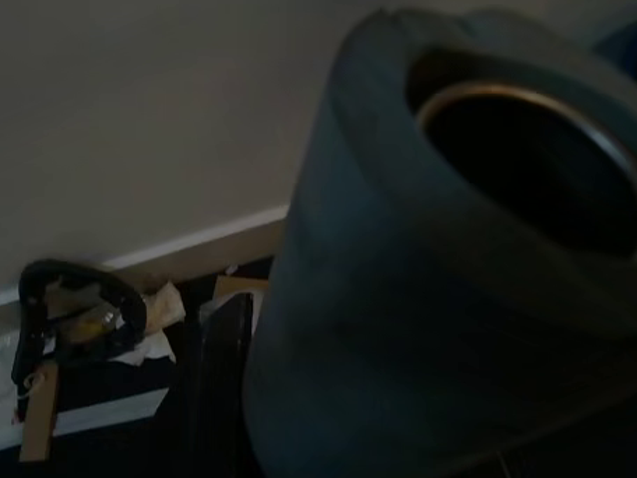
Measured in 3D, the distance from point <157, 340> to point <338, 358> is 25 inches.
Measured point to point, point <11, 77> and point <34, 344> are 15 inches apart.
In camera coordinates, point <159, 368> has a depth of 26 inches.
The image puts point <34, 344> at a depth of 26 inches.
